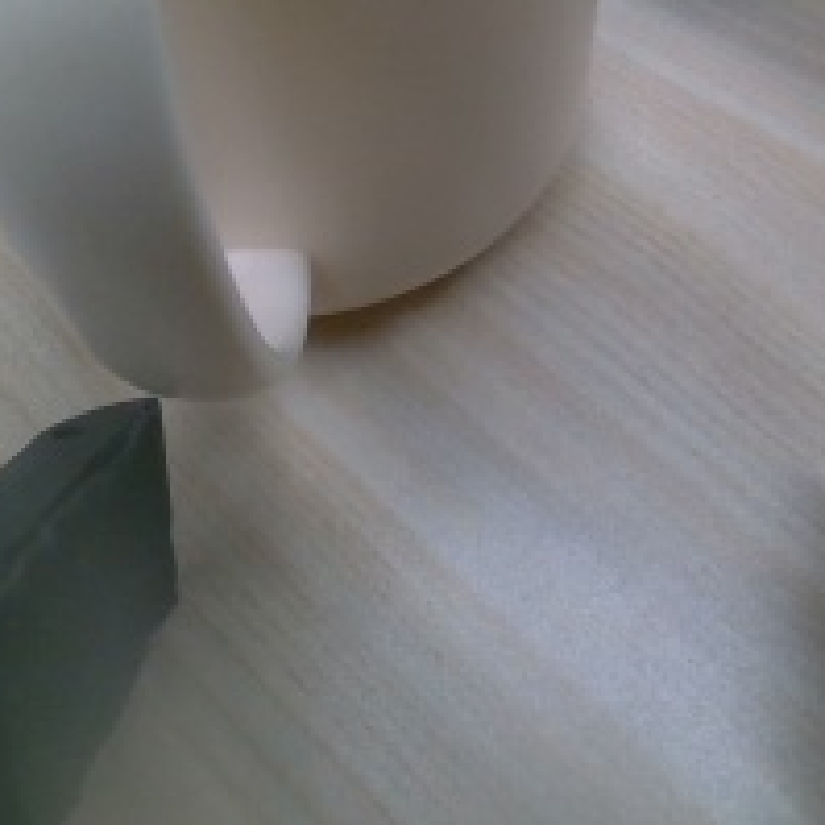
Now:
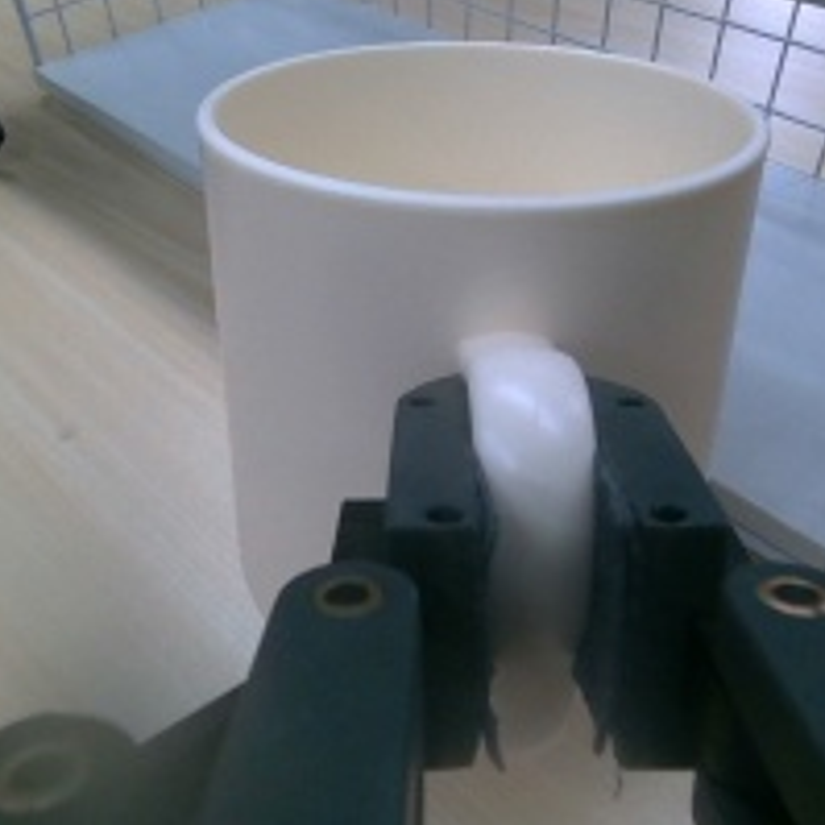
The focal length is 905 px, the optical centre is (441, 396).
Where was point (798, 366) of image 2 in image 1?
out of view
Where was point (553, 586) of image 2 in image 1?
moved
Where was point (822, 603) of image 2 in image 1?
on the gripper
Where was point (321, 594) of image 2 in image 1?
on the gripper
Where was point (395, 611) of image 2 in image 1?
on the gripper
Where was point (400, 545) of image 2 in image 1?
on the gripper
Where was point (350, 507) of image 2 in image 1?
on the gripper
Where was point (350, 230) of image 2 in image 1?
out of view
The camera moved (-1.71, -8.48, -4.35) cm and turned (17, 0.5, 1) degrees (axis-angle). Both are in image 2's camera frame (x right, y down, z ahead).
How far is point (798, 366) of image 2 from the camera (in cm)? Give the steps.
In image 1: out of view, so can't triangulate
Depth by eye ≈ 25.9 cm
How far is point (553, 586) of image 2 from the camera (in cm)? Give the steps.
In image 1: it moved, so can't triangulate
Depth by eye ≈ 8.7 cm
